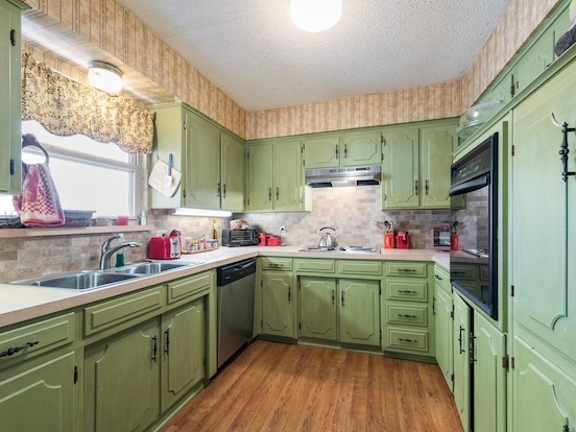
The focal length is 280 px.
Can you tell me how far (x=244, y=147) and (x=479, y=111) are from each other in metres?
2.39

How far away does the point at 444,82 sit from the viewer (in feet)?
8.65

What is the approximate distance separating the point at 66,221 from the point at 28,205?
240 millimetres

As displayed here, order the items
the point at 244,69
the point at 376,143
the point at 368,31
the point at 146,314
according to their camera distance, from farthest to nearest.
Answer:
the point at 376,143
the point at 244,69
the point at 368,31
the point at 146,314

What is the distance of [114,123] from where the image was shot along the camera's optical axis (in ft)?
6.59

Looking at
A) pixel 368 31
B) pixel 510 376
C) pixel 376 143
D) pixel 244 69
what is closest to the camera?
pixel 510 376

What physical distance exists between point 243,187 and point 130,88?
1539 mm

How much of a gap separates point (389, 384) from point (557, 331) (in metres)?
1.59

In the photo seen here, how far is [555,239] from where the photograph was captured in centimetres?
75

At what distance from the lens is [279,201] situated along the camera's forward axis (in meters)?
3.23

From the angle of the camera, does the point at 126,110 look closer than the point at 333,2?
No

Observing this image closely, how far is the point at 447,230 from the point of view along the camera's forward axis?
2.68 metres

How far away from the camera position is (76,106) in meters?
1.75

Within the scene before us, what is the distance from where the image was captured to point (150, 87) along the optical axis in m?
2.06

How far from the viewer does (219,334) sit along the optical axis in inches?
84.5

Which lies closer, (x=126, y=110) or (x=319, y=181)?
(x=126, y=110)

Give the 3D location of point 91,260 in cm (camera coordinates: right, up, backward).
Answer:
(-128, -29, -183)

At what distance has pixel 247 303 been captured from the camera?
2607mm

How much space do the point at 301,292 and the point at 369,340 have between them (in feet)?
2.48

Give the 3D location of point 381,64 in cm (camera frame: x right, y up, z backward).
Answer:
(79, 128, -231)

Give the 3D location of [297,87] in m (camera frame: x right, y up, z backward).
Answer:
(0.10, 1.27, -2.73)

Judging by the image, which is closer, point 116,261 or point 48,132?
point 48,132

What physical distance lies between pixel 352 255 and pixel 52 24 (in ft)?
8.14
